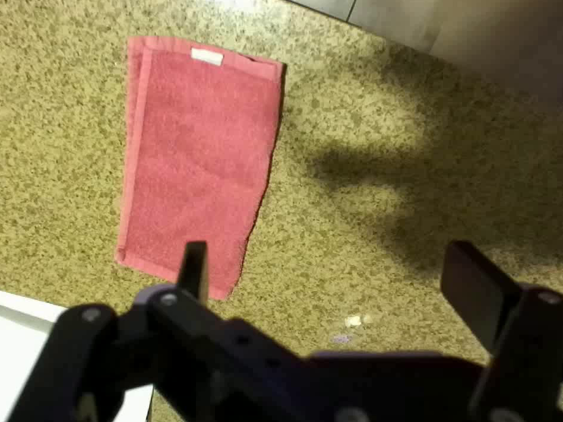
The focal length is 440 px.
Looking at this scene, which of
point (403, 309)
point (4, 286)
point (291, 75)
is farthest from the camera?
point (4, 286)

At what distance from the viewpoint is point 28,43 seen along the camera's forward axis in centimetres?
40.5

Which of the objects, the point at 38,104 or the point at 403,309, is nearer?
the point at 38,104

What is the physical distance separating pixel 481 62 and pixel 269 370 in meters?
0.38

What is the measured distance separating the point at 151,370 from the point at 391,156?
13.97 inches

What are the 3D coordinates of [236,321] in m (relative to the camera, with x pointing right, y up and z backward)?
(-0.010, -0.025, -0.098)

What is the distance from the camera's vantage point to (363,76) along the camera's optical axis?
396 mm

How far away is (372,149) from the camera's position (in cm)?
42.4

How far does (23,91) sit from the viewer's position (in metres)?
0.43

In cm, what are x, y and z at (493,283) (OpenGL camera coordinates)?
(6.2, -2.1, -13.4)

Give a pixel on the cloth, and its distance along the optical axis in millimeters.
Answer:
(205, 152), 438 millimeters

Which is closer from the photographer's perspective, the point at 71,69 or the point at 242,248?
the point at 71,69

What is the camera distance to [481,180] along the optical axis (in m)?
0.43

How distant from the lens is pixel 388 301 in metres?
0.49

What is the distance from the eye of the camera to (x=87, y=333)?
3.77 inches

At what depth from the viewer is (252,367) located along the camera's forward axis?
0.08 metres

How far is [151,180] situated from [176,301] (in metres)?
0.37

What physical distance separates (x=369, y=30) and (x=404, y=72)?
48mm
